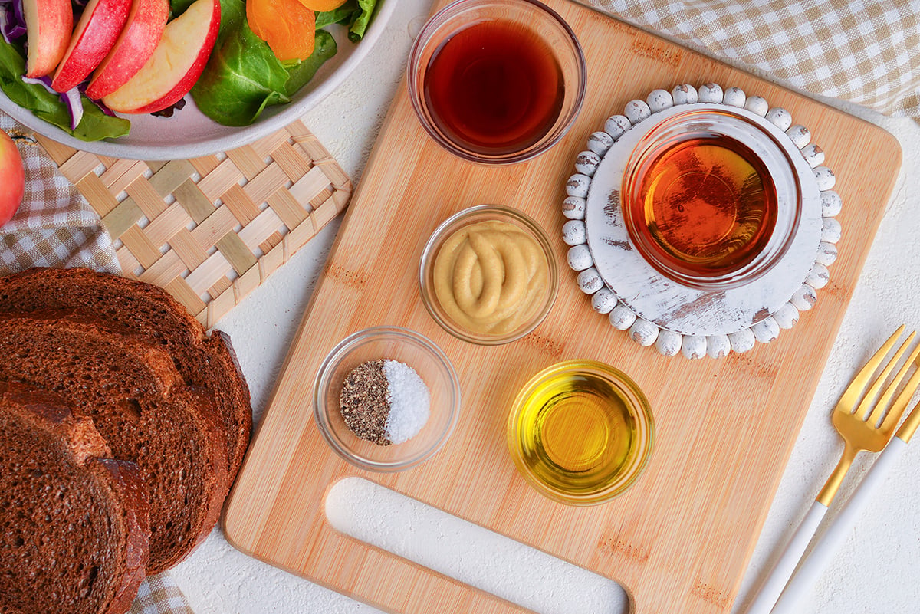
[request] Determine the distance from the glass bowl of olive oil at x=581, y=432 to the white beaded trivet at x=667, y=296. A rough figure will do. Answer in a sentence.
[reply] The distance separating the glass bowl of olive oil at x=581, y=432 and the white beaded trivet at x=667, y=296 is roughly 0.08 metres.
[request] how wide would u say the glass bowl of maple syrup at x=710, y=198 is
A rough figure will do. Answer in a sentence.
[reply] The width across the glass bowl of maple syrup at x=710, y=198 works out to 0.08 metres.
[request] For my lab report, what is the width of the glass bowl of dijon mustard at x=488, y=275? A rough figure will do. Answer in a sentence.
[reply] For the glass bowl of dijon mustard at x=488, y=275, the width is 0.06 metres.
